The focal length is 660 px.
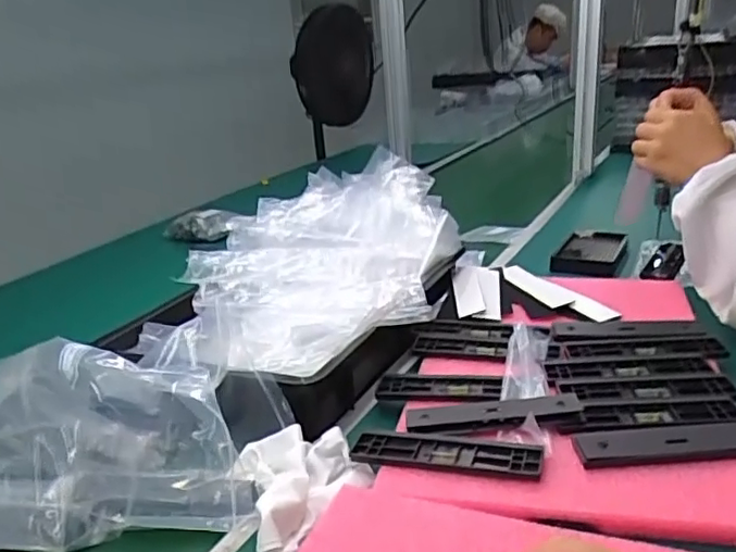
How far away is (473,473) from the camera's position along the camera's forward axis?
1.667ft

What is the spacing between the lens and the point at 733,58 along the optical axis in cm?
160.7

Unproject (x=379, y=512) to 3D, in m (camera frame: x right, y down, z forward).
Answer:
(0.009, 0.180, 0.480)

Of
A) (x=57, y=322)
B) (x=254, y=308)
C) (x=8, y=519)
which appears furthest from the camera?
(x=57, y=322)

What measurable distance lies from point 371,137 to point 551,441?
182.2 centimetres

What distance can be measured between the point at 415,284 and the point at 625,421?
0.256 meters

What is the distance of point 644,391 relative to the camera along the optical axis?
1.984ft

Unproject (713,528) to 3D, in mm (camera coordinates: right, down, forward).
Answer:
(246, 180, 442)

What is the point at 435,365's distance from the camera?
2.254ft

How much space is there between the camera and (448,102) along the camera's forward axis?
2.666m

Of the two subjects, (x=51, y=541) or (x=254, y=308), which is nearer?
(x=51, y=541)

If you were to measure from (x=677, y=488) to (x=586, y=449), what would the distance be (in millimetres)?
73

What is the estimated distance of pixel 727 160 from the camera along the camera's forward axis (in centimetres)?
76.7

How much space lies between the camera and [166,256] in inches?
52.28

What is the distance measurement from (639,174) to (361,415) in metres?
0.513

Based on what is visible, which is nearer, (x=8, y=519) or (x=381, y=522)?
(x=381, y=522)

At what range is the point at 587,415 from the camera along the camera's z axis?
1.855 feet

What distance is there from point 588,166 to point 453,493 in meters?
1.131

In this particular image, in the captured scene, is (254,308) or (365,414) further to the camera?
(254,308)

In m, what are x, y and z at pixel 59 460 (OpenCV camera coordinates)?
(-0.265, 0.160, 0.555)

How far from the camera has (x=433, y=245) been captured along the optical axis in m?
0.845

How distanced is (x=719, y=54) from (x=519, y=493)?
1.489 metres

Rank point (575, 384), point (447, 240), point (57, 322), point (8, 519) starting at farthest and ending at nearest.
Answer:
point (57, 322) > point (447, 240) > point (575, 384) > point (8, 519)
